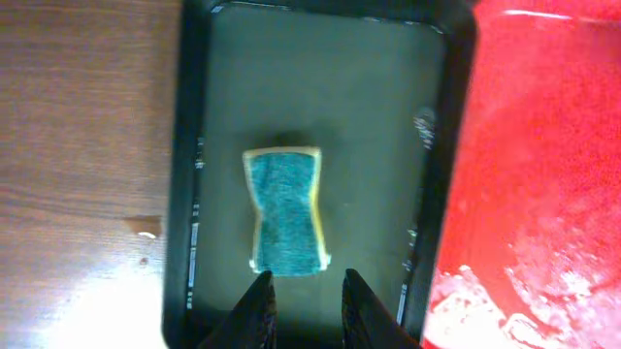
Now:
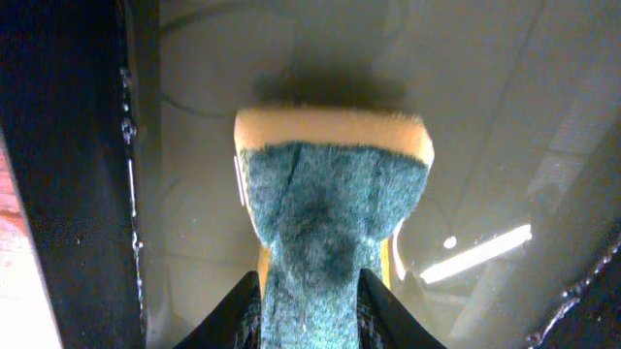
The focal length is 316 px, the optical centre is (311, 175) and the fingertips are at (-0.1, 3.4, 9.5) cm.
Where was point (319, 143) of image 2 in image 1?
[276, 152]
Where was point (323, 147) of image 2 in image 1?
[277, 153]
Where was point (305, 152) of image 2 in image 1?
[271, 155]
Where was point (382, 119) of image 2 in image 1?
[297, 146]
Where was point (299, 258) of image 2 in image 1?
[272, 206]
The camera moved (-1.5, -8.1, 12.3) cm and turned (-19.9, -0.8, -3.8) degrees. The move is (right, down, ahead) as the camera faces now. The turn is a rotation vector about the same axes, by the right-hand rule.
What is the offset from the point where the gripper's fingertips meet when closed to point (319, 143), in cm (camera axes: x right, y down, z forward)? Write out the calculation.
Same point in image 1: (276, 152)
Lens distortion: small
Without the rotation = (276, 152) rotated by (19.9, 0.8, 3.8) degrees = (283, 32)
Shift in y = 32 − 143 = -111 px
Pixels from centre = 32 − 175 = -143 px
Depth = (focal length × move down − pixels from centre × move ahead) / shift = (316 × (-8.1) − (-143) × 12.3) / (-111) = (-2559.6 − (-1758.9)) / (-111) = -800.7 / (-111) = 7.2 cm
Right of the camera = (x − centre x) × depth / focal length = (319 − 311) × 7.2 / 316 = 0.2 cm
Down from the camera = (y − centre y) × depth / focal length = (143 − 175) × 7.2 / 316 = -0.7 cm
From the fingertips = (right, down, depth) − fingertips = (0.2, -0.7, 7.2) − (-0.1, 3.4, 9.5) = (0.3, -4.1, -2.3) cm
Between the fingers? no
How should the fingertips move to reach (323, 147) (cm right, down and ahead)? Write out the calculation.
Same point in image 1: (277, 153)
Lens distortion: small
Without the rotation = (277, 153) rotated by (19.9, 0.8, 3.8) degrees = (284, 33)
Shift in y = 33 − 147 = -114 px
Pixels from centre = 33 − 175 = -142 px
Depth = (focal length × move down − pixels from centre × move ahead) / shift = (316 × (-8.1) − (-142) × 12.3) / (-114) = (-2559.6 − (-1746.6)) / (-114) = -813 / (-114) = 7.1 cm
Right of the camera = (x − centre x) × depth / focal length = (323 − 311) × 7.1 / 316 = 0.3 cm
Down from the camera = (y − centre y) × depth / focal length = (147 − 175) × 7.1 / 316 = -0.6 cm
From the fingertips = (right, down, depth) − fingertips = (0.3, -0.6, 7.1) − (-0.1, 3.4, 9.5) = (0.4, -4.0, -2.4) cm
Between the fingers? no
